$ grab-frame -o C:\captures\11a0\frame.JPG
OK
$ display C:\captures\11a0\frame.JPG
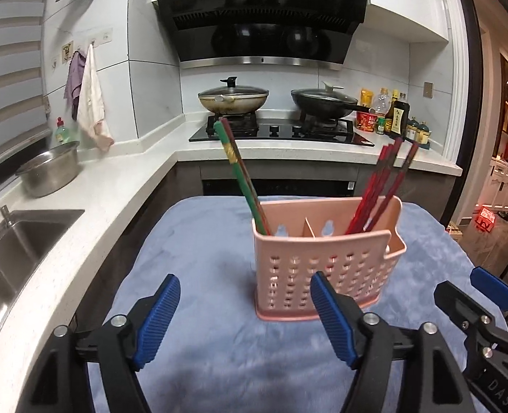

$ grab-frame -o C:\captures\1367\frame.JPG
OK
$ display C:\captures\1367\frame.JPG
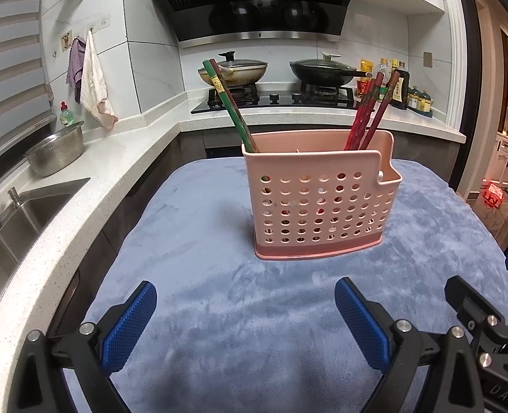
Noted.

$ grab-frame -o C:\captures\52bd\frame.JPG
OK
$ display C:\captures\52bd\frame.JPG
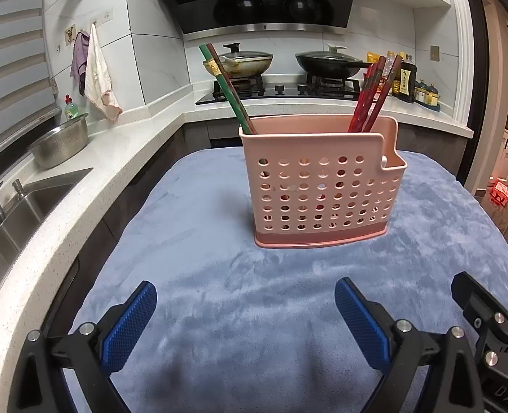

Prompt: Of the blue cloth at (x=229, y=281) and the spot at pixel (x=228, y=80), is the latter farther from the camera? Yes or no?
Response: no

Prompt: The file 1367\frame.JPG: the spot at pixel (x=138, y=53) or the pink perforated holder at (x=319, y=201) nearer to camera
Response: pink perforated holder at (x=319, y=201)

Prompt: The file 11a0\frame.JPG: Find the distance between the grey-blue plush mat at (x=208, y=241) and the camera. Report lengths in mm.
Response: 406

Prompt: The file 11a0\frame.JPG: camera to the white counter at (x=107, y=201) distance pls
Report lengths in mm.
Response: 435

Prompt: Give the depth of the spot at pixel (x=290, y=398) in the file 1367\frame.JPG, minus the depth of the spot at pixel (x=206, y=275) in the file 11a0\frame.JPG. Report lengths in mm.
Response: -193

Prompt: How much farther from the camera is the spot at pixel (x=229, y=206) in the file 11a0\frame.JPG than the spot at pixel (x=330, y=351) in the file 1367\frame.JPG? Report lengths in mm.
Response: 348

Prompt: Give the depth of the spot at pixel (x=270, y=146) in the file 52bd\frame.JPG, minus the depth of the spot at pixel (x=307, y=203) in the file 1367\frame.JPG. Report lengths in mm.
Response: -35

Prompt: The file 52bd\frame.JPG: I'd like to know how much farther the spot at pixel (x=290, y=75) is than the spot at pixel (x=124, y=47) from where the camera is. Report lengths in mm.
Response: 556

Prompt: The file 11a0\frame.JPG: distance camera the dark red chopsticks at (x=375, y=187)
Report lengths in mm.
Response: 225

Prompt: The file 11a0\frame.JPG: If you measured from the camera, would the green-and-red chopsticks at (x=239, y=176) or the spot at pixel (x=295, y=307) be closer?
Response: green-and-red chopsticks at (x=239, y=176)

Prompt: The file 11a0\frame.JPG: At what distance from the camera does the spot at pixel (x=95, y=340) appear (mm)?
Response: 57

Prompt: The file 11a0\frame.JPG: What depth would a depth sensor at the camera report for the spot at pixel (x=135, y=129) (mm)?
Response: 682

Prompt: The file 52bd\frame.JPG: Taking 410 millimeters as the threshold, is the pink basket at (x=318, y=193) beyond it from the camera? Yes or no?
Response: no

